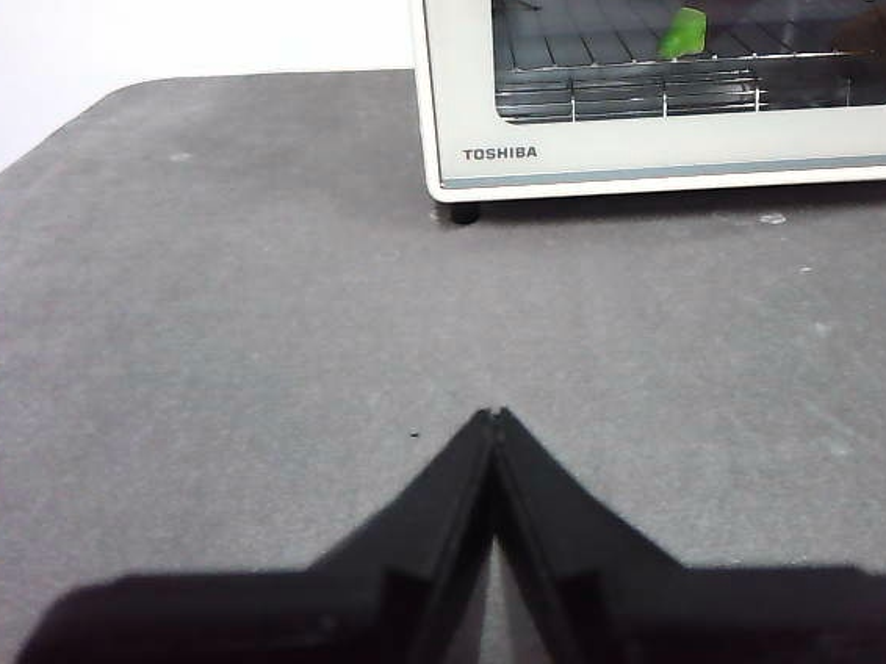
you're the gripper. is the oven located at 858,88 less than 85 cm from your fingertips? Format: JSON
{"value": true}

